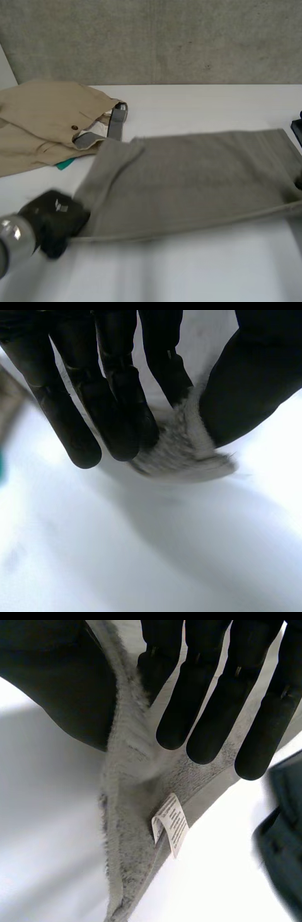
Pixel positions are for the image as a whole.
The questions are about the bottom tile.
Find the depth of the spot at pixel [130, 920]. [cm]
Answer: 19.3
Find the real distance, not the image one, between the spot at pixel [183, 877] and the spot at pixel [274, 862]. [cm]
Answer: 9.4
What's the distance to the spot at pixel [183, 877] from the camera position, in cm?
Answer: 22.0
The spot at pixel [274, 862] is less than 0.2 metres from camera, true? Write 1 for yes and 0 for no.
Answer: 0
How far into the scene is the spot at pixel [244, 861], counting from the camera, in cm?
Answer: 25.8
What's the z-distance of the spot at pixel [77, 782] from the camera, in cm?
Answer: 19.1
